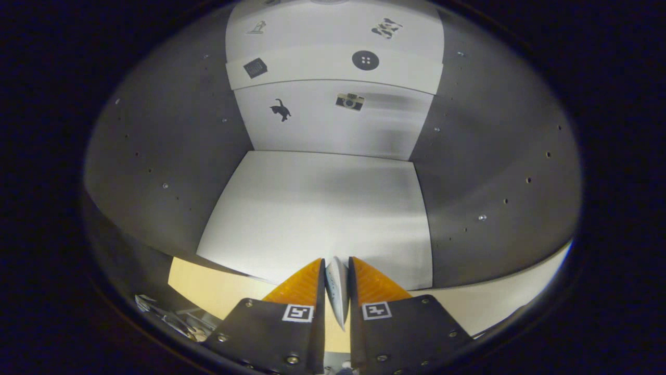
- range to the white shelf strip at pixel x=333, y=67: 19.9 centimetres
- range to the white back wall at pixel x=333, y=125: 30.3 centimetres
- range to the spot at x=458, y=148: 17.6 centimetres
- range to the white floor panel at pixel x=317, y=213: 25.6 centimetres
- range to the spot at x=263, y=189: 27.9 centimetres
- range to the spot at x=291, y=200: 26.9 centimetres
